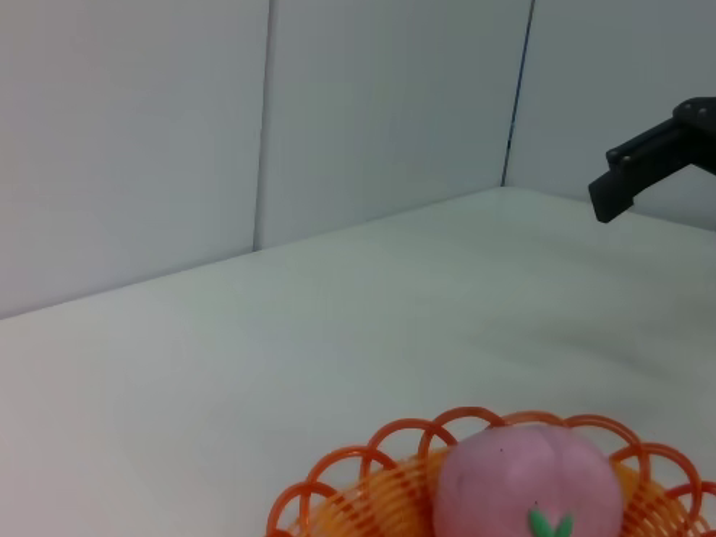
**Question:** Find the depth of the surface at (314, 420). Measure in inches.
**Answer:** I'd say 16.1 inches.

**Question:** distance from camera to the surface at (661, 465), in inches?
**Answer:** Around 15.5 inches.

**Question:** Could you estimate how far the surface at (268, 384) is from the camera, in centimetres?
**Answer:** Somewhere near 44.1 centimetres.

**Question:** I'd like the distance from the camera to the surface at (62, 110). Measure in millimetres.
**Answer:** I'd say 481 millimetres.

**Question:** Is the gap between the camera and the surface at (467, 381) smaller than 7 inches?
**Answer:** nope

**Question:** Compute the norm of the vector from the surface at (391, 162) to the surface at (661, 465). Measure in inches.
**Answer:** Estimated: 15.7 inches.

